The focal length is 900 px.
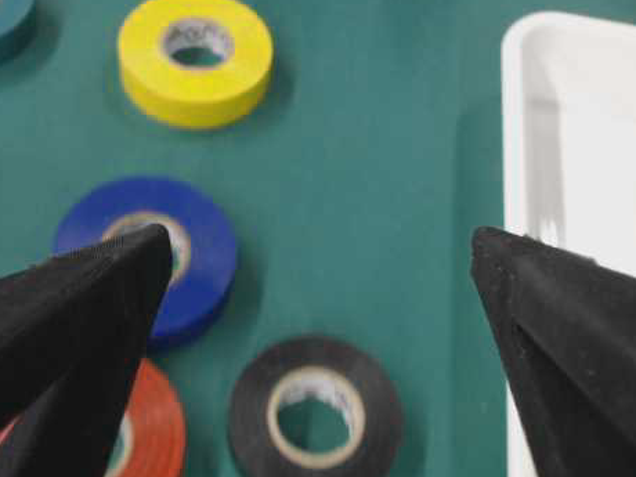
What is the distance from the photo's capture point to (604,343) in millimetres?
97

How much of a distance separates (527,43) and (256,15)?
0.460ft

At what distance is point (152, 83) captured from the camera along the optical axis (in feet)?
1.34

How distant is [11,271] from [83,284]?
26.8 centimetres

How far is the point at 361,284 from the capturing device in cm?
38.8

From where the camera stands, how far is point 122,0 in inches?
18.06

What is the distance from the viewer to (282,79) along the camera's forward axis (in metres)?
0.45

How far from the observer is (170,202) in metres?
0.38

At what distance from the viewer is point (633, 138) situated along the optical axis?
45.4 cm

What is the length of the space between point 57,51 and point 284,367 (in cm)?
20.1

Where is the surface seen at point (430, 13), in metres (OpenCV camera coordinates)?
(0.061, -0.123, 0.484)

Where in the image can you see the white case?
(526, 107)

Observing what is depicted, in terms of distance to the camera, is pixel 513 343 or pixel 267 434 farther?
pixel 267 434

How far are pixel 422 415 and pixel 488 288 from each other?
221mm

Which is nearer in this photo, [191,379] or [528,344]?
[528,344]

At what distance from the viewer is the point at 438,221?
411 mm

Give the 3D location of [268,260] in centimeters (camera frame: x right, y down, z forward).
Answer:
(-2.1, 1.0, 38.8)

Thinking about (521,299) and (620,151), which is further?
(620,151)
